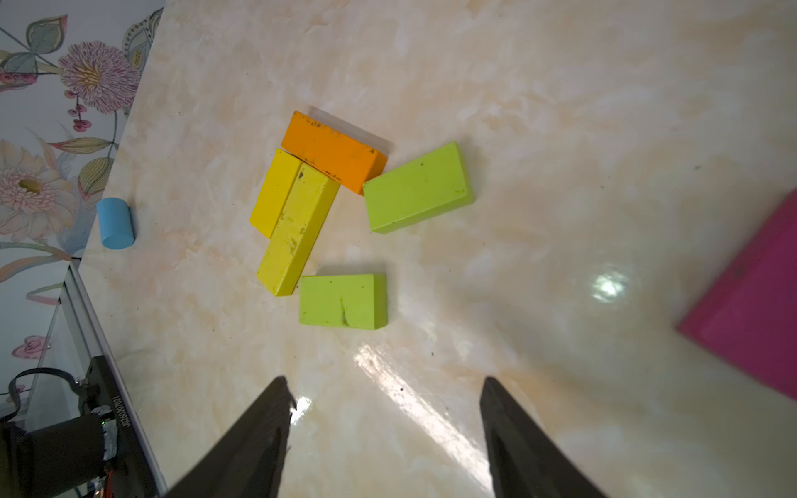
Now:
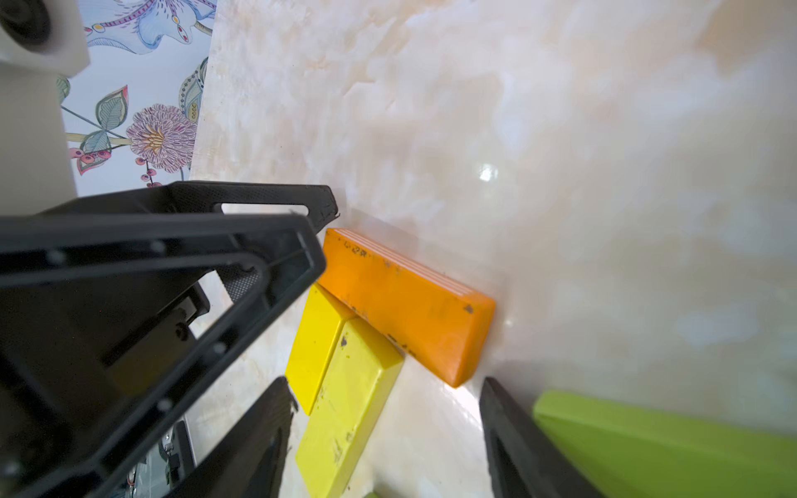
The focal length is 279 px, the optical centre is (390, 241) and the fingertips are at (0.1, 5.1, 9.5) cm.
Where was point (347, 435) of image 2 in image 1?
[301, 230]
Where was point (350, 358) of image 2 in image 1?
[305, 182]
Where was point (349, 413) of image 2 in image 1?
[303, 215]
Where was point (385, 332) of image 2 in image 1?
[325, 171]
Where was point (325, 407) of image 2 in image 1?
[284, 223]
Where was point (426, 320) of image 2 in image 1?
[349, 159]
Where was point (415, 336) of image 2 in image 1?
[342, 170]
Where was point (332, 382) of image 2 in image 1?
[291, 204]
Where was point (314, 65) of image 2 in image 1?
[281, 15]
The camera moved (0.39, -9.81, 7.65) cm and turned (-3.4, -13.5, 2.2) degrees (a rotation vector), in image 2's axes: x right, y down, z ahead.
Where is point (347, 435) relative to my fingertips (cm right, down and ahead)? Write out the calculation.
Match in image 1: (301, 230)
Lens distortion: small
Without the rotation = (301, 230) rotated by (3.4, 13.5, -2.2) degrees = (369, 216)
Parallax in y = 216 - 435 = -219 px
Pixels from centre = 216 - 241 = -25 px
Depth = (focal length * move down - pixels from centre * move ahead) / parallax = (279 * (-9.81) - (-25) * 7.65) / (-219) = (-2736.99 - (-191.25)) / (-219) = -2545.74 / (-219) = 11.6 cm
Right of the camera: about -1.8 cm
Down from the camera: about 7.5 cm
Offset = (right, down, depth) - fingertips = (-1.8, 7.5, 11.6) - (0.1, 5.1, 9.5) = (-1.9, 2.4, 2.1) cm
Between the fingers? no
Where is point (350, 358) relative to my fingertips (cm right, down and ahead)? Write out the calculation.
Match in image 1: (305, 182)
Lens distortion: small
Without the rotation = (305, 182) rotated by (3.4, 13.5, -2.2) degrees = (370, 169)
Parallax in y = 169 - 358 = -189 px
Pixels from centre = 169 - 241 = -72 px
Depth = (focal length * move down - pixels from centre * move ahead) / parallax = (279 * (-9.81) - (-72) * 7.65) / (-189) = (-2736.99 - (-550.8)) / (-189) = -2186.19 / (-189) = 11.6 cm
Right of the camera: about -1.6 cm
Down from the camera: about 4.5 cm
Offset = (right, down, depth) - fingertips = (-1.6, 4.5, 11.6) - (0.1, 5.1, 9.5) = (-1.7, -0.6, 2.1) cm
Between the fingers? no
